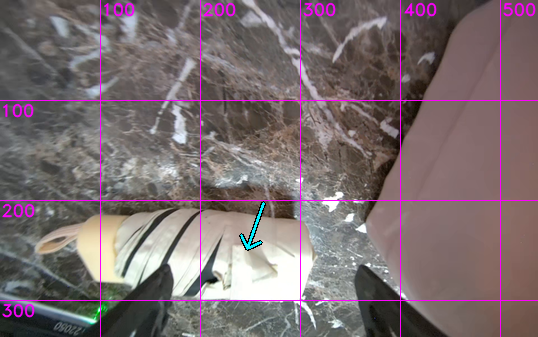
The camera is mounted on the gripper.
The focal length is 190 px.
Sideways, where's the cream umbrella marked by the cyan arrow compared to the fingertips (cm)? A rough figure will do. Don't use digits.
left: one centimetre
